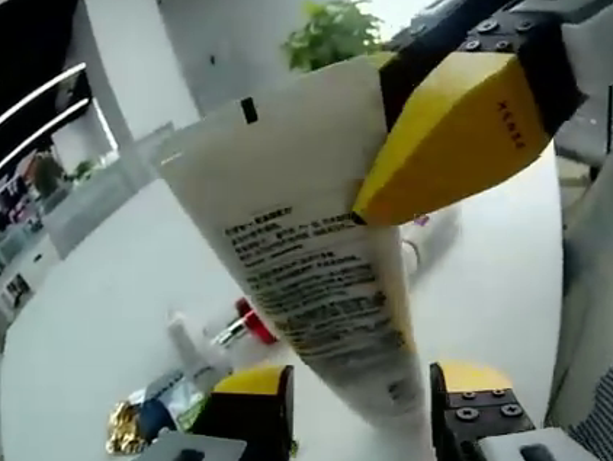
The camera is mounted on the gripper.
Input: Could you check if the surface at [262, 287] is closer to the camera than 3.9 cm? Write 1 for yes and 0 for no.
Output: 0
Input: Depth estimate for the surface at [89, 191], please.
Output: 103.6 cm
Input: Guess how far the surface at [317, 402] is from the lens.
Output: 19.1 cm
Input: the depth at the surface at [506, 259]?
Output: 22.1 cm
